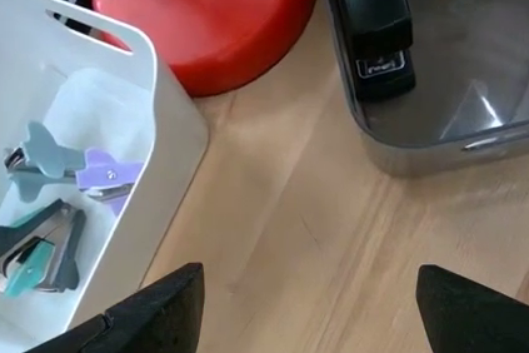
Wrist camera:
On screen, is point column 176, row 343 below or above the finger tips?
below

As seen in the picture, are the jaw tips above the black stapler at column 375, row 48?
no

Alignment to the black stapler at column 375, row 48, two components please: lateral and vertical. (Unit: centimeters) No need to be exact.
right 4 cm, up 7 cm

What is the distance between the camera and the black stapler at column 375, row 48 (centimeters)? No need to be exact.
about 21 cm

